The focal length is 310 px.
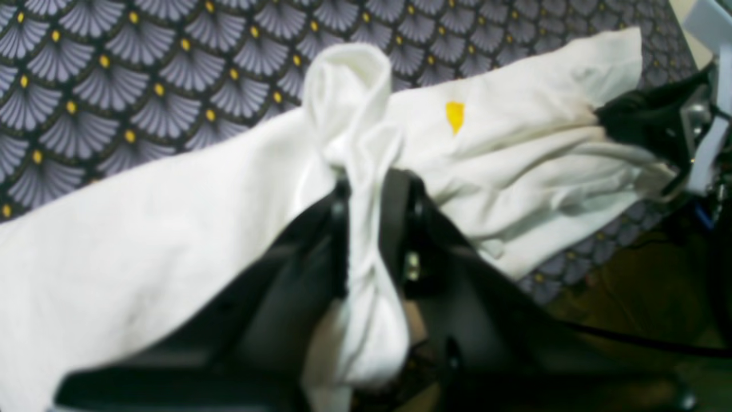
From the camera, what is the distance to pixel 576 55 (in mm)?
258

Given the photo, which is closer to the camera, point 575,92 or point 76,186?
point 76,186

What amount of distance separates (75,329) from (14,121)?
10.0 centimetres

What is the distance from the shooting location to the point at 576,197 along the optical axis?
0.738ft

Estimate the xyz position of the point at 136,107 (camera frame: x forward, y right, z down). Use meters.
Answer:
(0.155, -0.119, -0.052)

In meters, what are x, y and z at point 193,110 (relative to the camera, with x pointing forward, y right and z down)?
(0.165, -0.095, -0.053)

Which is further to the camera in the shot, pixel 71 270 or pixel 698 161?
pixel 698 161

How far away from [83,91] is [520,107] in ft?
0.874

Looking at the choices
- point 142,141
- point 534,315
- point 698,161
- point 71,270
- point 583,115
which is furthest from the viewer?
point 583,115

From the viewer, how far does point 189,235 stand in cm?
14.6

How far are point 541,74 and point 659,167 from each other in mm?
121

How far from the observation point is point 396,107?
0.689 feet

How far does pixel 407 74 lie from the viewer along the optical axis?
0.216 meters

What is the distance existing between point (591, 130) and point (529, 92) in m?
0.055

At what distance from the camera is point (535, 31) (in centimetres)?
26.7

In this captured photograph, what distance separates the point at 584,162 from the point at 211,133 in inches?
9.90

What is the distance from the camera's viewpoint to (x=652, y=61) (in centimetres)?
32.9

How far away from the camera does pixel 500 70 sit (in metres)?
0.246

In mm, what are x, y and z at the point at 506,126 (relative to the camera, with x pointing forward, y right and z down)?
(220, 95, -59)

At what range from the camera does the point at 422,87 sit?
0.720ft

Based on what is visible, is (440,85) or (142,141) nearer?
(142,141)

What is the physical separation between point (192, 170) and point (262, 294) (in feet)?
0.383

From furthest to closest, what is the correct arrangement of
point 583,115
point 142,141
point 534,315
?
1. point 583,115
2. point 142,141
3. point 534,315
